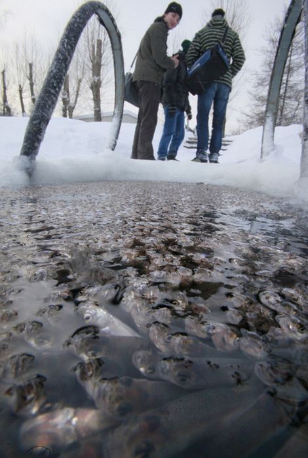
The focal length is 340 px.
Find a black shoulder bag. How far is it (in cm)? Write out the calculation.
Pixel: (130, 87)
Opposite edges: (132, 104), (137, 52)
Size in pixels = √((137 - 132)² + (104 - 52)²) = 52 px
True size ≈ 63.6 cm
Depth = focal length × true size / size in pixels = 340 × 63.6 / 52 = 415.8 cm
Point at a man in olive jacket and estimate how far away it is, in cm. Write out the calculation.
Pixel: (152, 78)
Opposite edges: (137, 158), (172, 2)
Size in pixels = √((172 - 137)² + (158 - 2)²) = 160 px
True size ≈ 174.9 cm
Depth = focal length × true size / size in pixels = 340 × 174.9 / 160 = 371.7 cm
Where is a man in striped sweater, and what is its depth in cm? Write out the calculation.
Pixel: (215, 87)
Opposite edges: (206, 161), (220, 8)
Size in pixels = √((220 - 206)² + (161 - 8)²) = 154 px
True size ≈ 172.8 cm
Depth = focal length × true size / size in pixels = 340 × 172.8 / 154 = 381.5 cm
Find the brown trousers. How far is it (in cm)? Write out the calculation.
Pixel: (146, 120)
Opposite edges: (141, 158), (150, 82)
Size in pixels = √((150 - 141)² + (158 - 82)²) = 77 px
True size ≈ 88.0 cm
Depth = focal length × true size / size in pixels = 340 × 88.0 / 77 = 388.6 cm
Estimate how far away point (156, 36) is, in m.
3.575
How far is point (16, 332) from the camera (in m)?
1.000
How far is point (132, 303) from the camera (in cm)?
107.0
